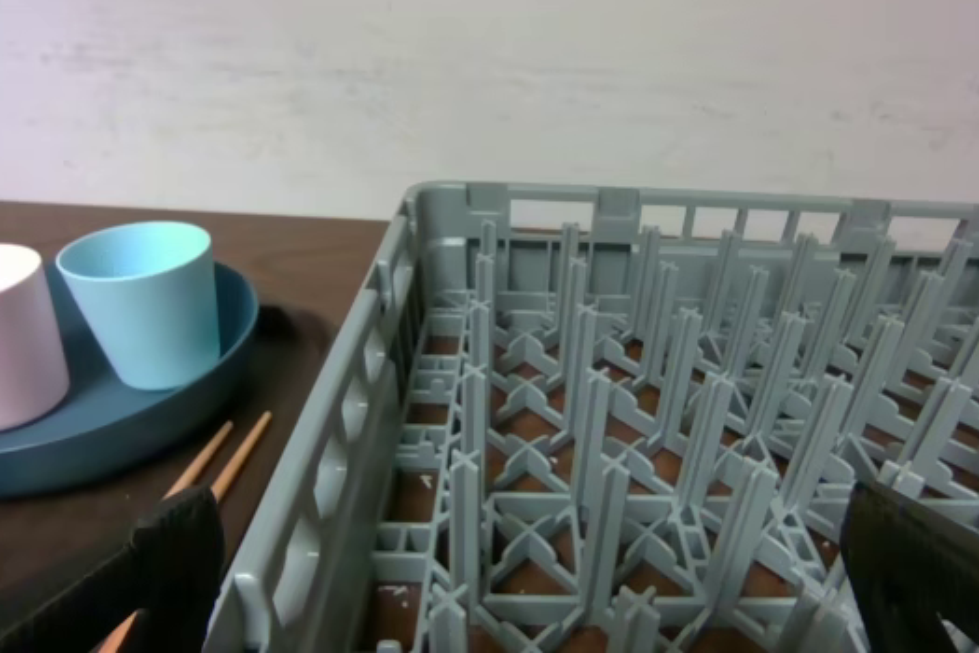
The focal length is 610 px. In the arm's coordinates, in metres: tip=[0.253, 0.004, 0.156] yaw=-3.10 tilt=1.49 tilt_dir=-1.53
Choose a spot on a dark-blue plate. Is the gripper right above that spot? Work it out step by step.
Dark-blue plate: pixel (112, 426)
Spot straight below the gripper: below the image
Offset right in the image ≈ -0.196 m
Offset up in the image ≈ 0.151 m
Image right, in the arm's axes = (cos(yaw), sin(yaw)) = (cos(-3.10), sin(-3.10)) = (-0.999, -0.042)
Image up, in the arm's axes = (-sin(yaw), cos(yaw)) = (0.042, -0.999)
Move = offset right * image right + offset up * image up = -0.196 * (-0.999, -0.042) + 0.151 * (0.042, -0.999) = (0.202, -0.143) m
Goal = tip + move = (0.253, 0.004) + (0.202, -0.143) = (0.455, -0.139) m
Length of the move = sqrt(0.202^2 + (-0.143)^2) = 0.247 m
Lined up (within 0.02 m)? 0.247 >= 0.02, so no
